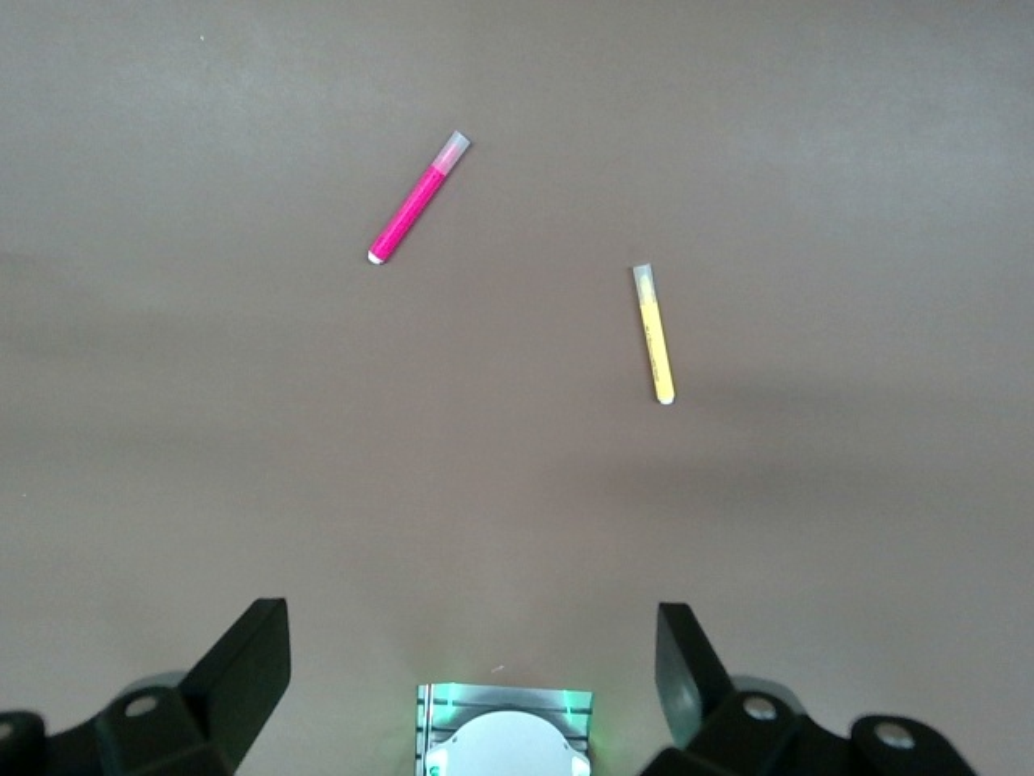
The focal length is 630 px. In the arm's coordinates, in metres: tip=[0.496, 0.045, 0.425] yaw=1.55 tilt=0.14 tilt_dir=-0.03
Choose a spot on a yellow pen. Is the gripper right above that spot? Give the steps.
Yellow pen: at (643, 275)
Going straight down, the gripper lands at: (504, 336)
Gap right in the picture ≈ 0.127 m
Gap up in the picture ≈ 0.055 m
Picture right, in the arm's axes = (cos(yaw), sin(yaw)) = (cos(1.55), sin(1.55)) = (0.021, 1.000)
Picture up, in the arm's axes = (-sin(yaw), cos(yaw)) = (-1.000, 0.021)
Move = gap right · picture right + gap up · picture up = 0.127 · (0.021, 1.000) + 0.055 · (-1.000, 0.021) = (-0.052, 0.128) m
New position = tip + move = (0.496, 0.045) + (-0.052, 0.128) = (0.444, 0.173) m
Length of the move = √((-0.052)² + 0.128²) = 0.138 m
Lined up (within 0.02 m)? 0.138 ≥ 0.02, so no
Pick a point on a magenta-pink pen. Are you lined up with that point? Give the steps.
Magenta-pink pen: at (432, 178)
Going straight down, the gripper lands at: (504, 336)
Gap right in the picture ≈ -0.059 m
Gap up in the picture ≈ 0.141 m
Picture right, in the arm's axes = (cos(yaw), sin(yaw)) = (cos(1.55), sin(1.55)) = (0.021, 1.000)
Picture up, in the arm's axes = (-sin(yaw), cos(yaw)) = (-1.000, 0.021)
Move = gap right · picture right + gap up · picture up = -0.059 · (0.021, 1.000) + 0.141 · (-1.000, 0.021) = (-0.142, -0.056) m
New position = tip + move = (0.496, 0.045) + (-0.142, -0.056) = (0.354, -0.011) m
Length of the move = √((-0.142)² + (-0.056)²) = 0.153 m
Lined up (within 0.02 m)? 0.153 ≥ 0.02, so no
